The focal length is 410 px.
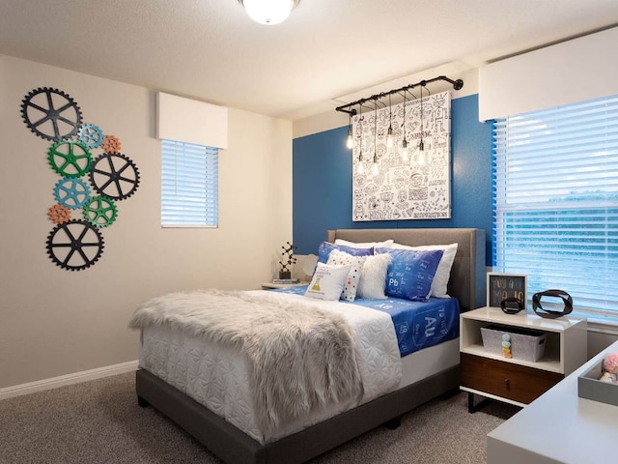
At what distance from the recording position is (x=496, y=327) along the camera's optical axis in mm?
2898

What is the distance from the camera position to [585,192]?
9.21 ft

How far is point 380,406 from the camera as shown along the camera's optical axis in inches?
95.0

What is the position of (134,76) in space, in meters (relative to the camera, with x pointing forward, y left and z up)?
(3.53, 1.49, 1.32)

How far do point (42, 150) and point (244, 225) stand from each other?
198 centimetres

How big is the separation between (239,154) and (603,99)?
10.6ft

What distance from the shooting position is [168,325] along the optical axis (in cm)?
256

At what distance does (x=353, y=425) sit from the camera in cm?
226

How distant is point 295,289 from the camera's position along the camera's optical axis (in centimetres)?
347

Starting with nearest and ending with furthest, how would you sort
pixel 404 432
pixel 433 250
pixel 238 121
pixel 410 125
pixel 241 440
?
pixel 241 440, pixel 404 432, pixel 433 250, pixel 410 125, pixel 238 121

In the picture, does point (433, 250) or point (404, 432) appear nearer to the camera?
point (404, 432)

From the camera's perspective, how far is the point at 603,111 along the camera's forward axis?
2.72 m

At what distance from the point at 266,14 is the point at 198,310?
1.77 metres

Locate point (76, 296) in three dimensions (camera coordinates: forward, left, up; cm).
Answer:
(342, 192, -53)

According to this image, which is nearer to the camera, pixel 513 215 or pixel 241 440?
pixel 241 440

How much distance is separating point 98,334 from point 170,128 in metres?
1.95

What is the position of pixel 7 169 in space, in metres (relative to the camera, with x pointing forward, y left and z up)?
(3.12, 2.27, 0.47)

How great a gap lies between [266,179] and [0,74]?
252cm

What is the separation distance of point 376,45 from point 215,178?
2138mm

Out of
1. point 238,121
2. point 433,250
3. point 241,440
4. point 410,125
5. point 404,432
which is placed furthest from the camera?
point 238,121

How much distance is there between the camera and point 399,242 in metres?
3.67

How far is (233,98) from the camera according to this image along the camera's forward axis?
4.10 m
